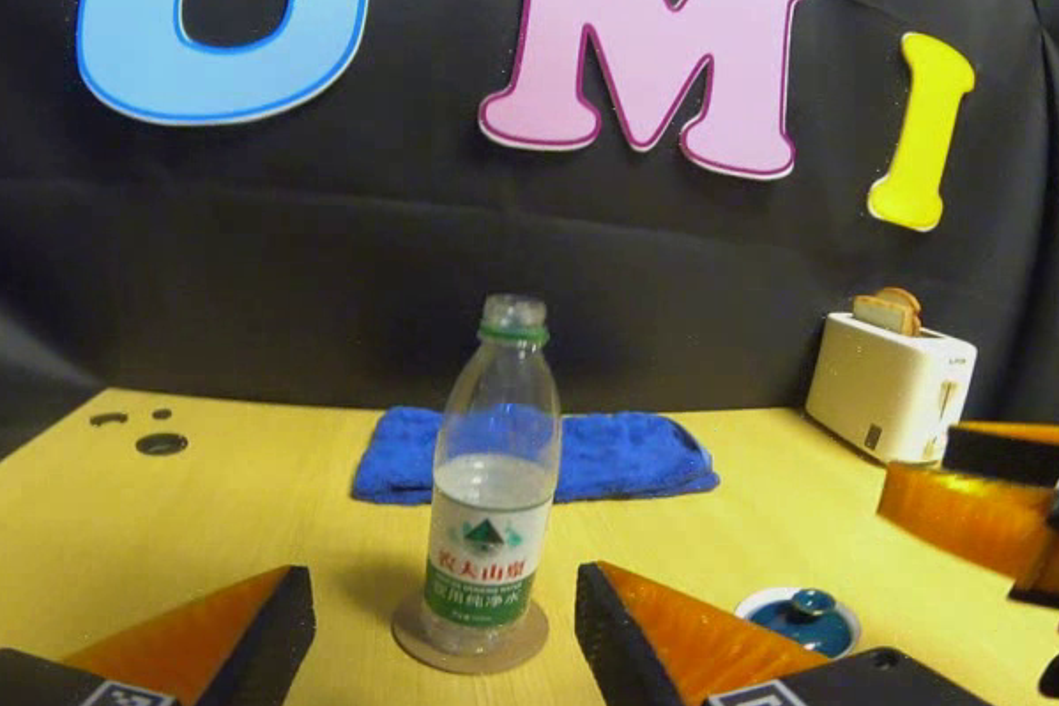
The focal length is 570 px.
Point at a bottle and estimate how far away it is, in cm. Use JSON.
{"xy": [497, 430], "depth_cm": 24.8}
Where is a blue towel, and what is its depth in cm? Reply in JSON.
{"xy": [632, 457], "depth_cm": 52.0}
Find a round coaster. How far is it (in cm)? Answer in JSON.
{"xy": [529, 634], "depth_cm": 29.4}
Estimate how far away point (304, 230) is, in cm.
54.8
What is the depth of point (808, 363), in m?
0.647
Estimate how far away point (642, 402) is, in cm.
64.3
